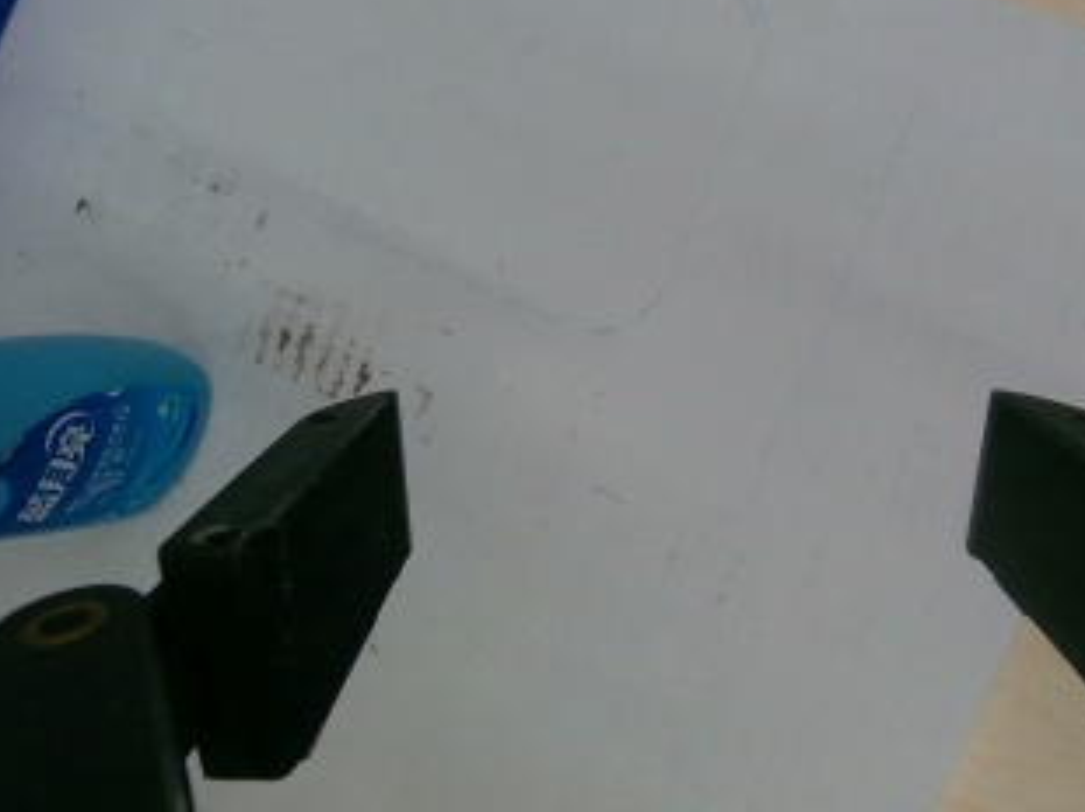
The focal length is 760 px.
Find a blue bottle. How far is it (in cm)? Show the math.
Location: (40, 428)
Opposite edges: (43, 337), (43, 530)
Span in pixels = 530 − 337 = 193 px
Physical span ≈ 8.0 cm
Distance = focal length × physical span ÷ span in pixels = 760 × 8.0 ÷ 193 = 31.5 cm
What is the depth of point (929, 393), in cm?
32.5
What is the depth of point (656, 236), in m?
0.344
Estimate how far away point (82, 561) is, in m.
0.383
